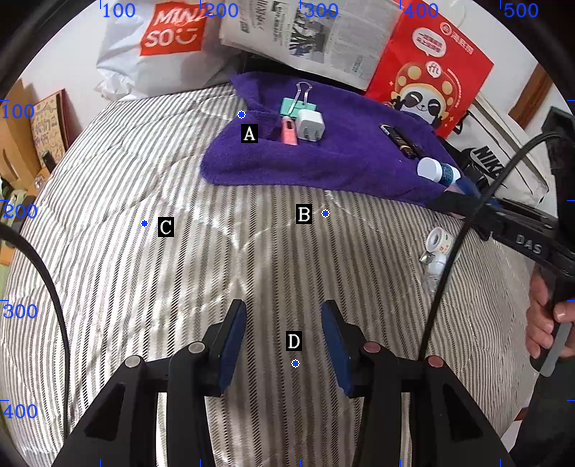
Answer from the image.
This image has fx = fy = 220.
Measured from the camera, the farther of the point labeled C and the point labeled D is the point labeled C.
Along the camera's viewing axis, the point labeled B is 181 millimeters out.
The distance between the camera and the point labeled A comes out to 166 millimeters.
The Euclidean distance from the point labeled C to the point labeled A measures 123 millimeters.
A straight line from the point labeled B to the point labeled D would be 119 millimeters long.
